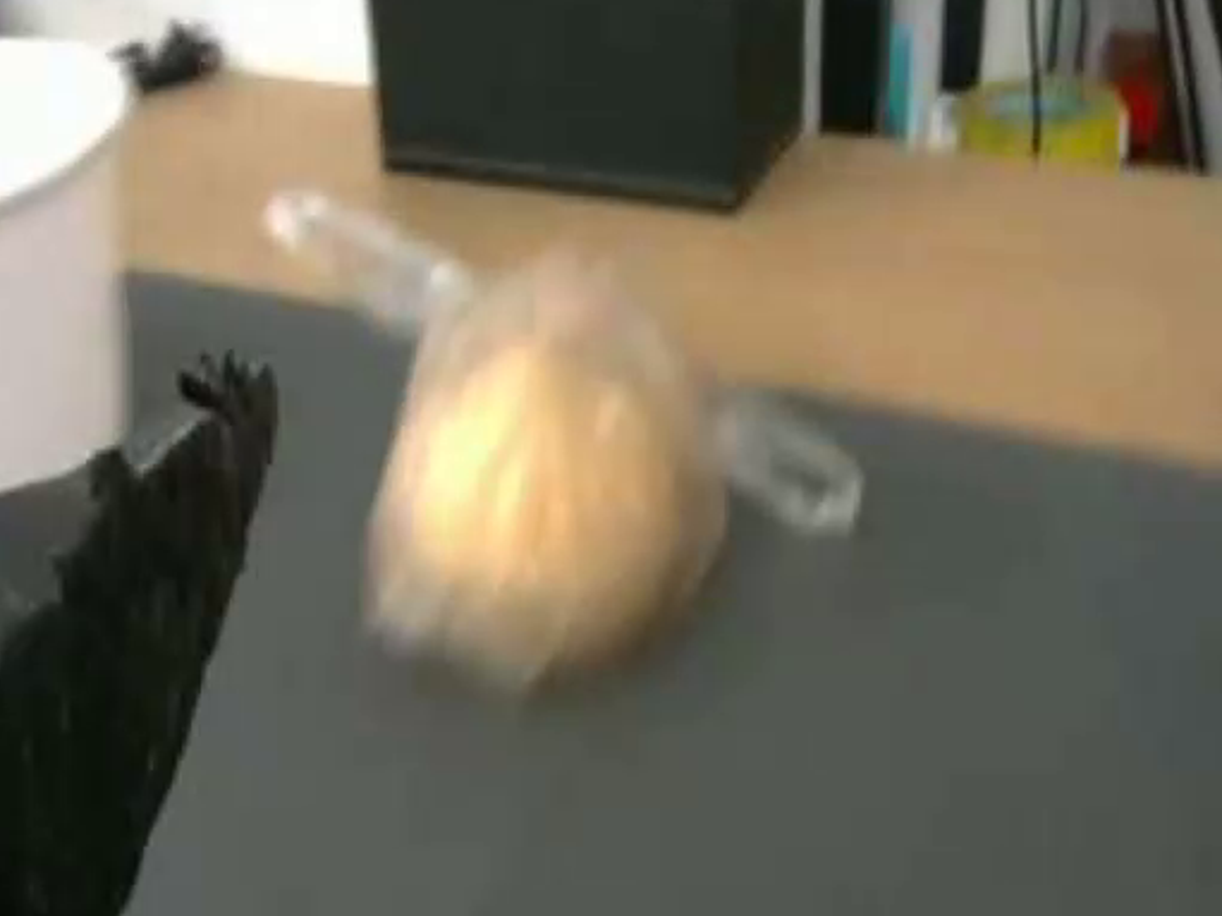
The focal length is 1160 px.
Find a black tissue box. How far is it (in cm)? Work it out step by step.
Location: (577, 56)
Edge pixels: (373, 41), (803, 55)
Apparent size = sqrt((803 - 373)^2 + (55 - 41)^2) = 430 px
Actual size ≈ 22.3 cm
Depth = focal length * actual size / apparent size = 1160 * 22.3 / 430 = 60.2 cm
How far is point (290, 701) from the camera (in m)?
0.320
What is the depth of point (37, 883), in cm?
8.2
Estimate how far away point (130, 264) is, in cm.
54.4
